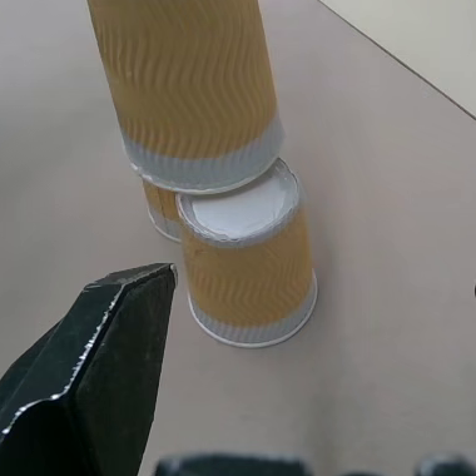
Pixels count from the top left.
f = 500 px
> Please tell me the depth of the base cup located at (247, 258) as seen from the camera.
7.9 inches.
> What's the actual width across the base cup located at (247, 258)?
2.3 inches.
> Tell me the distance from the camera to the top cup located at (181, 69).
6.2 inches.
